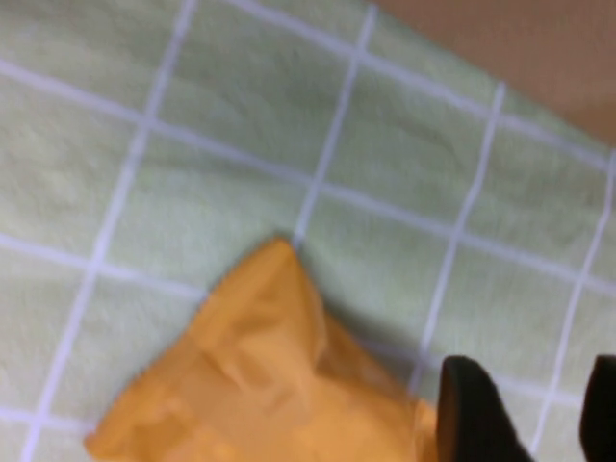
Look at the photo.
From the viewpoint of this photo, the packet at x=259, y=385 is 15.9 cm away.
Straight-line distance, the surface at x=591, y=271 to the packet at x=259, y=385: 12.5 cm.
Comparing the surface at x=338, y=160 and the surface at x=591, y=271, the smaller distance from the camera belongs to the surface at x=338, y=160.
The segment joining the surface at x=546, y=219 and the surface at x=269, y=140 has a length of 9.9 cm.
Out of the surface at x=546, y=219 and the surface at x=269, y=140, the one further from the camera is the surface at x=546, y=219.
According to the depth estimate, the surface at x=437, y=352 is 18.6 cm from the camera.
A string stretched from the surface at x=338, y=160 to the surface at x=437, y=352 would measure 6.8 cm.
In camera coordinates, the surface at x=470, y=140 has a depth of 19.1 cm.
